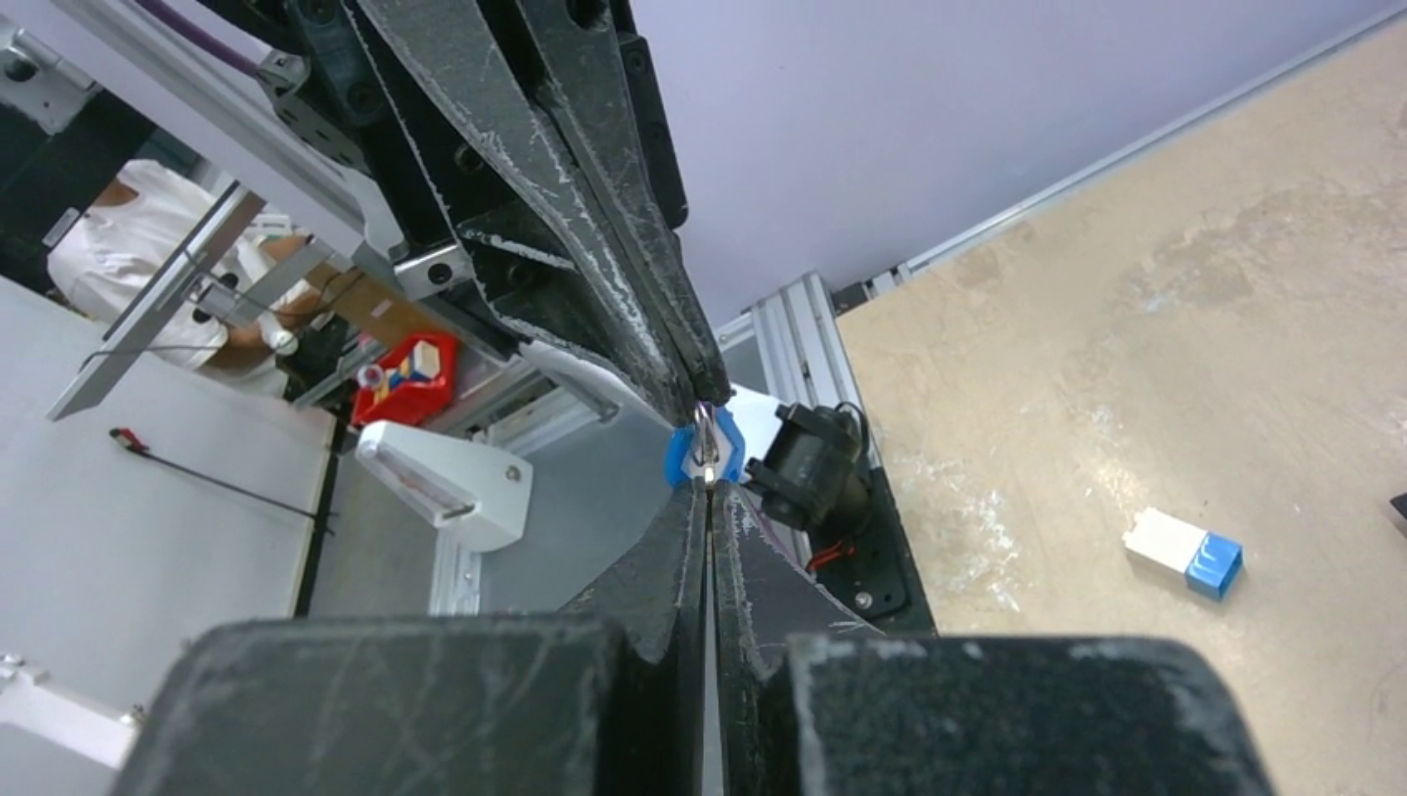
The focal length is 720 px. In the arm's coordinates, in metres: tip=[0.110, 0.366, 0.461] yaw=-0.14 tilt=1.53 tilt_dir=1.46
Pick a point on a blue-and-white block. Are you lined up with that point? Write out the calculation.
Blue-and-white block: at (1185, 551)
Going straight down, the gripper lands: below the picture
Error right in the picture ~ 0.112 m
Error up in the picture ~ 0.154 m
Picture right, in the arm's axes = (cos(yaw), sin(yaw)) = (cos(-0.14), sin(-0.14)) = (0.990, -0.140)
Picture up, in the arm's axes = (-sin(yaw), cos(yaw)) = (0.140, 0.990)
Move = error right * picture right + error up * picture up = 0.112 * (0.990, -0.140) + 0.154 * (0.140, 0.990) = (0.132, 0.137) m
Goal = tip + move = (0.110, 0.366) + (0.132, 0.137) = (0.242, 0.503) m
Length of the move = sqrt(0.132**2 + 0.137**2) = 0.190 m
Lined up (within 0.02 m)? 0.190 >= 0.02, so no
